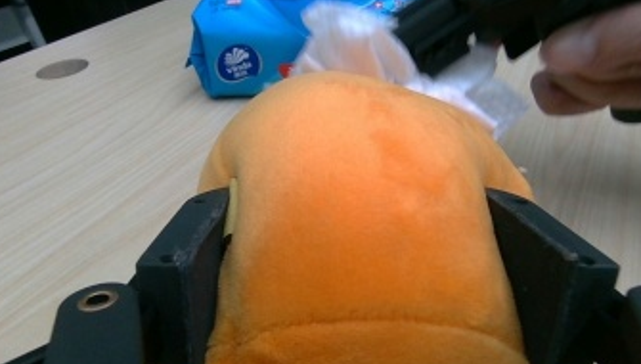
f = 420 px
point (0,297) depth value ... 19.9 cm
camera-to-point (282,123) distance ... 9.3 cm
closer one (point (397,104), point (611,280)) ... point (611,280)
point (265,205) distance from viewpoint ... 8.3 cm
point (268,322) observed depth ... 7.3 cm
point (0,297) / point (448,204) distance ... 22.1 cm
